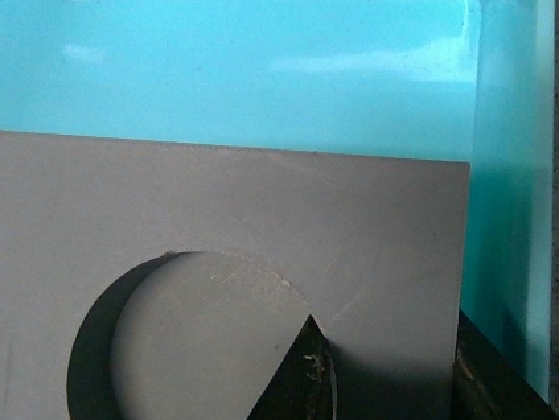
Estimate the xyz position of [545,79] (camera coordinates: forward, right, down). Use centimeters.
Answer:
(10.4, 5.5, -2.7)

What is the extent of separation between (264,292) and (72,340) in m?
0.036

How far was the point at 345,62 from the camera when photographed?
23.3 cm

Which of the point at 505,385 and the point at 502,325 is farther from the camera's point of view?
the point at 502,325

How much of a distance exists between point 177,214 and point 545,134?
73mm

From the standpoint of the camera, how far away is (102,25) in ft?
0.912

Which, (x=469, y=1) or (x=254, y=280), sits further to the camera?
(x=469, y=1)

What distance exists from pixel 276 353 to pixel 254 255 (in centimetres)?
2.2

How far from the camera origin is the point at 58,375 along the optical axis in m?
0.099

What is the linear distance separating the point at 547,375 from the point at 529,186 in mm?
36

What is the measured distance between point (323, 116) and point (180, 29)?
91 millimetres

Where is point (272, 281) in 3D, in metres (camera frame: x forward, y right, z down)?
(0.100, -0.001, 0.014)

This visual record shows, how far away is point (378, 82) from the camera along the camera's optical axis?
22.6 cm

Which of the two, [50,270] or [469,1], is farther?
[469,1]

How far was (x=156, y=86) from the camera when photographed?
0.257 metres

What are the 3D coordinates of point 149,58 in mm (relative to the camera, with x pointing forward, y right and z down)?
(263, -63, -74)

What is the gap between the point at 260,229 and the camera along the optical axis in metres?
0.091

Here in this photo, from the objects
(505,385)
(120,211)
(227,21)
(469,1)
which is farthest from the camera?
(227,21)

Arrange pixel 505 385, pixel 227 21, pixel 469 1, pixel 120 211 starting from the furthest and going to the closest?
pixel 227 21, pixel 469 1, pixel 120 211, pixel 505 385

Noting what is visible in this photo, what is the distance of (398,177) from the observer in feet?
0.281

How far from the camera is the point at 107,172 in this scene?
98 mm

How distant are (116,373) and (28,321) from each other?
0.064 ft

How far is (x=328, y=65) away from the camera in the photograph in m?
0.235
